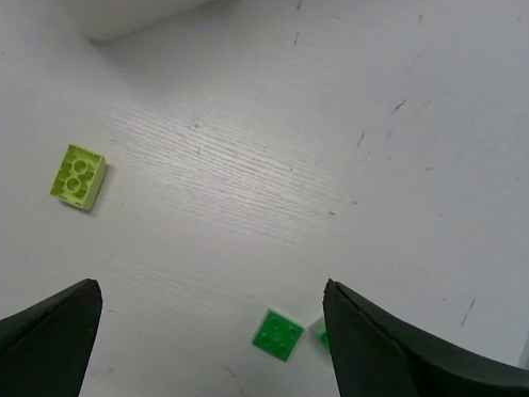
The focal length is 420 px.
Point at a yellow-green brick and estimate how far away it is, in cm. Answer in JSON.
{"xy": [79, 176], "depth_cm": 34.8}
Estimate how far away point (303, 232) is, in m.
0.360
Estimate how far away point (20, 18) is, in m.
0.372
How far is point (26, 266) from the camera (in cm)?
36.9
